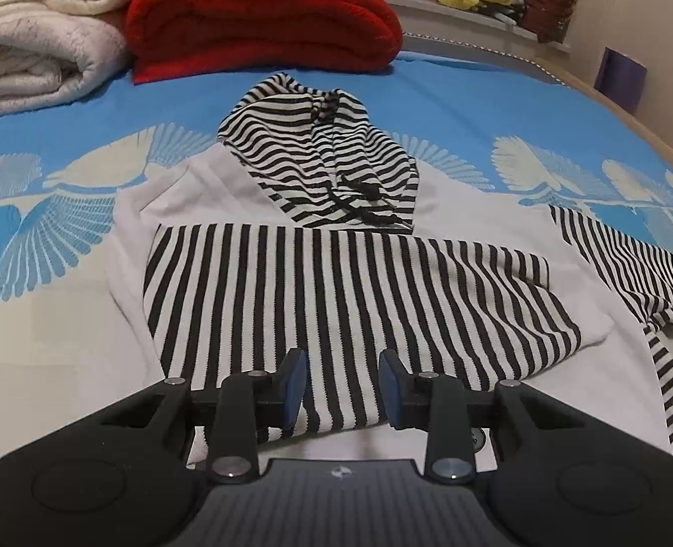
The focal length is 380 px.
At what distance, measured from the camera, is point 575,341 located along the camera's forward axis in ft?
0.919

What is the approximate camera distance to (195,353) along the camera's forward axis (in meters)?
0.242

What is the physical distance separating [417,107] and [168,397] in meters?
0.663

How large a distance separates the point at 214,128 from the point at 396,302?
37.0 centimetres

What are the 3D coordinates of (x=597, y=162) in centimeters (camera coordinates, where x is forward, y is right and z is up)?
(60.9, 53.1, 22.5)

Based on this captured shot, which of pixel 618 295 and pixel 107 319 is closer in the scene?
pixel 107 319

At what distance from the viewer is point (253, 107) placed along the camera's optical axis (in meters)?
0.444

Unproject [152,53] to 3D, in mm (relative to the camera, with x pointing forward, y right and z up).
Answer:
(581, -365, 429)

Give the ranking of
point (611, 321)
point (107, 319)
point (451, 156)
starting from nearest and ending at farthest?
point (107, 319), point (611, 321), point (451, 156)

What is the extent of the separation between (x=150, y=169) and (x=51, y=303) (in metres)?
0.209

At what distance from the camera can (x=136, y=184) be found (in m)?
0.379

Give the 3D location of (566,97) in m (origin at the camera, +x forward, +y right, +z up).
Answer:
(0.919, 0.716, 0.547)

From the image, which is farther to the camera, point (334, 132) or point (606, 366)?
point (334, 132)

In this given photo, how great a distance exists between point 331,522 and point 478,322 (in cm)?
26.9

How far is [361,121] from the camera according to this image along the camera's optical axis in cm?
49.8

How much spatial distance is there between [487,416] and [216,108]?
579 millimetres

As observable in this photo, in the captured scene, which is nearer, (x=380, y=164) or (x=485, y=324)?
(x=485, y=324)

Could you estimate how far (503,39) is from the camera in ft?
3.784

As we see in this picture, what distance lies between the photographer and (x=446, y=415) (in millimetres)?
80

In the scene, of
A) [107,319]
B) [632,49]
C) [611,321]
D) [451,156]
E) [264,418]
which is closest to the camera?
[264,418]

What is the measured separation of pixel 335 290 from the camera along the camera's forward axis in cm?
29.8

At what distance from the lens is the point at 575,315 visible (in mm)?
311

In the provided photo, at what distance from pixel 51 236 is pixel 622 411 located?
562mm
